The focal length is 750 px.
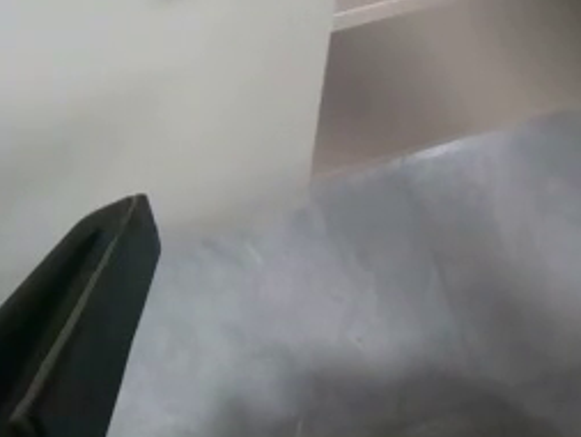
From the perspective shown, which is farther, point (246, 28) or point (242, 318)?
point (242, 318)

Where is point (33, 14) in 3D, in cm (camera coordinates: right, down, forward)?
(-8.2, -6.5, 25.7)

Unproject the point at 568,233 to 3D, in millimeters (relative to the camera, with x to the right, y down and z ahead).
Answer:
(294, 16, 762)

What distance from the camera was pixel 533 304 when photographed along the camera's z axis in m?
0.753

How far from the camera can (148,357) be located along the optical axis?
28.58 inches

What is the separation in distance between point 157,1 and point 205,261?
0.481 meters

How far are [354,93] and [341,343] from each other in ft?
0.797

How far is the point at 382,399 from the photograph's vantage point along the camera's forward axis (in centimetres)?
73.3

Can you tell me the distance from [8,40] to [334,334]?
20.41 inches

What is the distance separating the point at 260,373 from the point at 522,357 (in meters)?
0.267

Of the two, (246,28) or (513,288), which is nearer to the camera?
(246,28)

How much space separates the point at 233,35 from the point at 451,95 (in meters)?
0.413

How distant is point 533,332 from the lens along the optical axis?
0.750m

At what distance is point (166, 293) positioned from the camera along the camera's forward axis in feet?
2.401

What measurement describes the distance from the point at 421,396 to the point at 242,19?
52.6 centimetres

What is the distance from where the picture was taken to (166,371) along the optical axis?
0.722 metres

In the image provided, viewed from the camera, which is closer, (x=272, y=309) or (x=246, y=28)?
(x=246, y=28)

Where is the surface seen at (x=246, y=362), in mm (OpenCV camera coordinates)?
(-39, 139, 728)

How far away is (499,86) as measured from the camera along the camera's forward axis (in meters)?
0.692

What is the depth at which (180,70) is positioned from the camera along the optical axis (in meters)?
0.330

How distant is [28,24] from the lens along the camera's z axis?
0.861 ft
